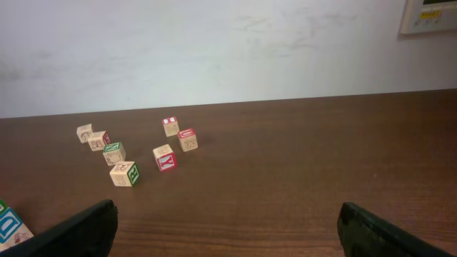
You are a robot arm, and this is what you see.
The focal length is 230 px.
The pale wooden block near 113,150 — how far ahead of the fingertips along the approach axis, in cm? Still 29.5 cm.
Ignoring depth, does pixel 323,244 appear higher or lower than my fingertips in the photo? In the photo, pixel 323,244 appears lower than the fingertips.
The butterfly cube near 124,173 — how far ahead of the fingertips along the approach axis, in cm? Still 22.6 cm.
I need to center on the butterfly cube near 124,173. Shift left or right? Looks like left.
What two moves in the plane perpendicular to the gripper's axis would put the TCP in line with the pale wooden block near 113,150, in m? Go 0.210 m to the left and 0.144 m down.
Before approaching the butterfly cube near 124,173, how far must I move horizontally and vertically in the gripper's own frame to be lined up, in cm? Aligning the claw with the butterfly cube near 124,173 in the gripper frame takes 16.1 cm to the left and 14.5 cm down.
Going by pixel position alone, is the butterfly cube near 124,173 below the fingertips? No.
